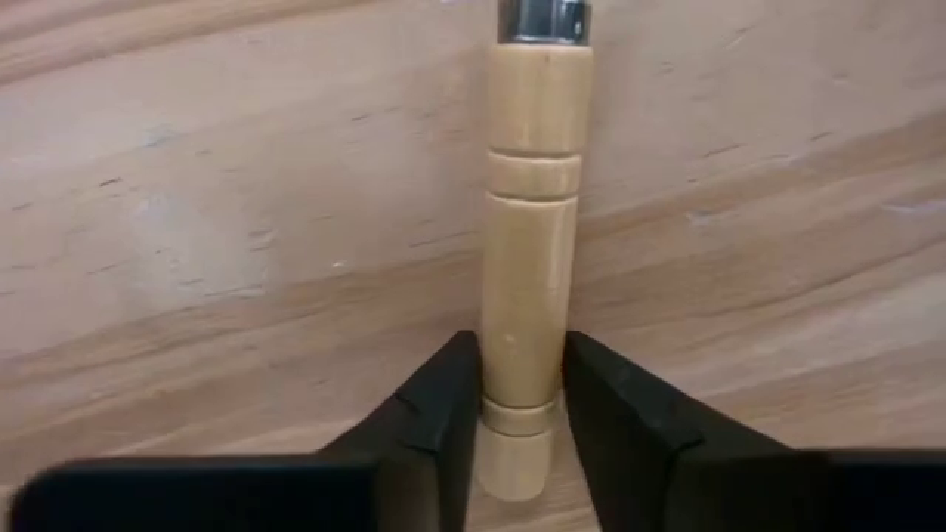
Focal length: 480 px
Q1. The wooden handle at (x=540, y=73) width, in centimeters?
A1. 1.7 centimeters

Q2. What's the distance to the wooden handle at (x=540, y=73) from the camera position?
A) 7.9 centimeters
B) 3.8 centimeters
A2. A

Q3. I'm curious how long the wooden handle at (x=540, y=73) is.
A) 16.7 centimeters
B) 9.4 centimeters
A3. B

